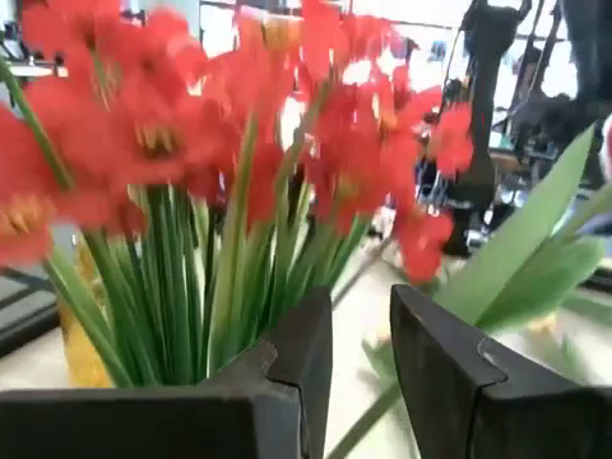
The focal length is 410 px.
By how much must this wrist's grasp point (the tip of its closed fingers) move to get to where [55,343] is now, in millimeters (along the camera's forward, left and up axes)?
(304, 262, -93)

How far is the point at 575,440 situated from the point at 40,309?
504mm

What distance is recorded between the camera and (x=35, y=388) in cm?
35.8

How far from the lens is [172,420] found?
3.6 cm

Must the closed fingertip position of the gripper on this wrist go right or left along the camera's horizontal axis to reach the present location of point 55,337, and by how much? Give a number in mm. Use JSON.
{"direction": "left", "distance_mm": 267}

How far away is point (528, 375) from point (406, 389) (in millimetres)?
34

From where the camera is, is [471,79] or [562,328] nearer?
[562,328]

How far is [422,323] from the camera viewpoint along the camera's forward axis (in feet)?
0.260

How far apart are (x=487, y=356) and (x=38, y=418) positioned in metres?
0.061

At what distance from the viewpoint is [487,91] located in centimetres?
65.0

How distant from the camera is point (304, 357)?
0.219 ft

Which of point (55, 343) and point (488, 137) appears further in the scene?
point (488, 137)

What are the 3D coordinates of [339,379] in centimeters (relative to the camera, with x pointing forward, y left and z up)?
(40.5, -3.4, -14.8)

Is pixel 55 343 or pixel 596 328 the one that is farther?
pixel 596 328

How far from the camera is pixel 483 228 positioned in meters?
0.699

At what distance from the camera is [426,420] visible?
0.251ft

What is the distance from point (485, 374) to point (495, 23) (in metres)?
0.719

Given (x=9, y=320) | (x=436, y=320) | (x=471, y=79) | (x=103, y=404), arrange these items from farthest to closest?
1. (x=471, y=79)
2. (x=9, y=320)
3. (x=436, y=320)
4. (x=103, y=404)

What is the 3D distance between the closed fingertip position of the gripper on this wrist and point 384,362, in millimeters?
353

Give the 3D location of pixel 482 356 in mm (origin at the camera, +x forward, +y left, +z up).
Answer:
(66, -29, -21)

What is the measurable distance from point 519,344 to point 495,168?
0.300m

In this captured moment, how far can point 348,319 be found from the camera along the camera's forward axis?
0.506 m

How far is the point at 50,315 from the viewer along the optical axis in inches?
16.84

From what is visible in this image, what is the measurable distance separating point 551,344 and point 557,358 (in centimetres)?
2.9

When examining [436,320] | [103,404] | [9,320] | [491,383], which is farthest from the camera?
[9,320]

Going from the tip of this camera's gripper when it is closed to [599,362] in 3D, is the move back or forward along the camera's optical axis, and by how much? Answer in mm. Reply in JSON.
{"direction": "forward", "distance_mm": 353}

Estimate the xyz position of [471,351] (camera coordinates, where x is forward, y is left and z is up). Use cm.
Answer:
(6.8, -2.8, -2.0)
